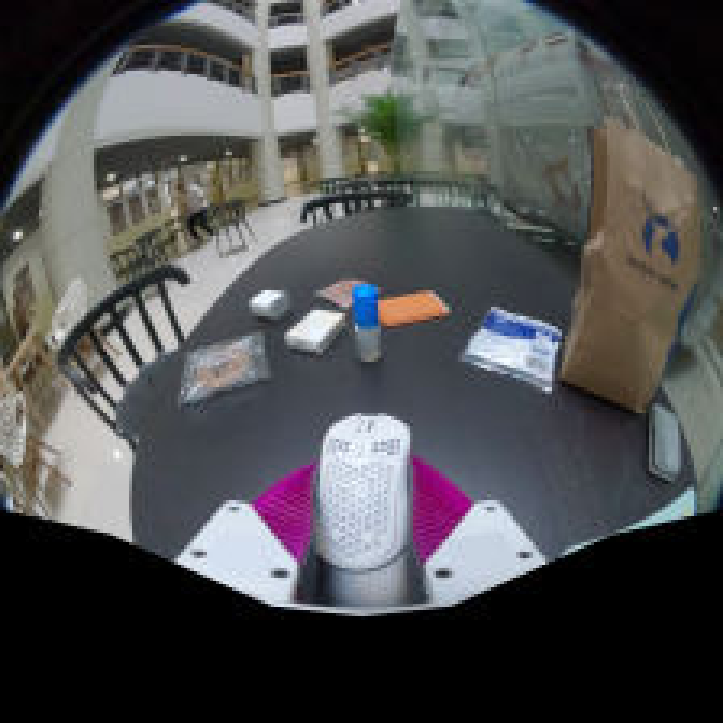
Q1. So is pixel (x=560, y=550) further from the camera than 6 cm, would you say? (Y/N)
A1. Y

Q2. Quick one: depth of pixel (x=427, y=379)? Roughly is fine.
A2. It's 27 cm away.

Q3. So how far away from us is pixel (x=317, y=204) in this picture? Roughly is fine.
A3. Roughly 133 cm from the viewpoint.

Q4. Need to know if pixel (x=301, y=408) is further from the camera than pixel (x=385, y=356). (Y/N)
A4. N

